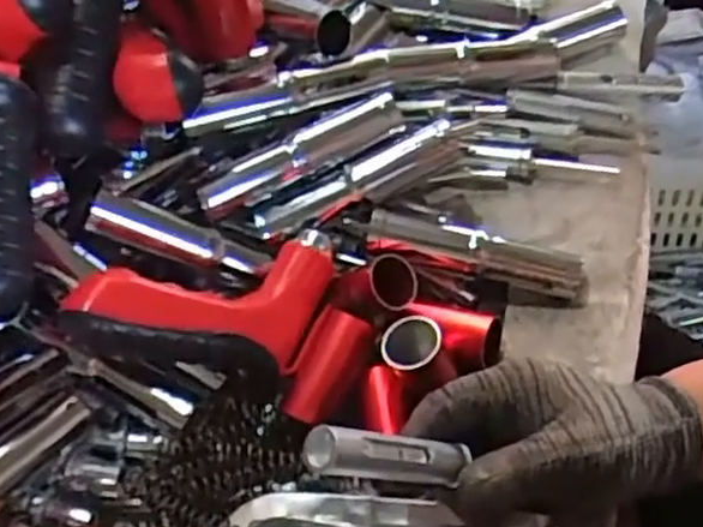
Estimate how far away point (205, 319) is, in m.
0.400
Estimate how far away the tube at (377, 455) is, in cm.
33.3
